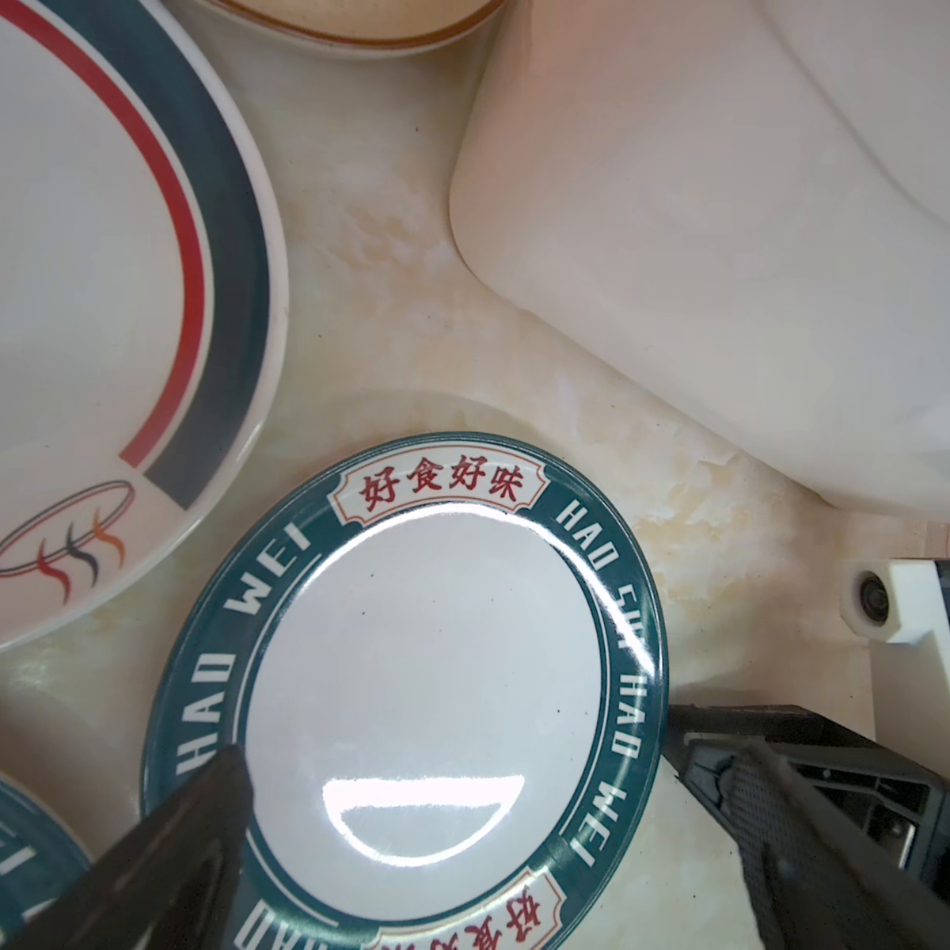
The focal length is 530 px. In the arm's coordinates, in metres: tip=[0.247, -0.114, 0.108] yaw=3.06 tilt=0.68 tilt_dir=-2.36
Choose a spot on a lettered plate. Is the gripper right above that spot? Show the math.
Lettered plate: at (402, 692)
Where the gripper would land: (367, 634)
Gap right in the image ≈ 0.012 m
Gap up in the image ≈ -0.021 m
Image right, in the arm's axes = (cos(yaw), sin(yaw)) = (cos(3.06), sin(3.06)) = (-0.997, 0.082)
Image up, in the arm's axes = (-sin(yaw), cos(yaw)) = (-0.082, -0.997)
Move = gap right * image right + gap up * image up = 0.012 * (-0.997, 0.082) + (-0.021) * (-0.082, -0.997) = (-0.010, 0.022) m
Target = tip + move = (0.247, -0.114) + (-0.010, 0.022) = (0.237, -0.092) m
Distance to move = sqrt((-0.010)^2 + 0.022^2) = 0.024 m
Lined up (within 0.02 m)? 0.024 >= 0.02, so no
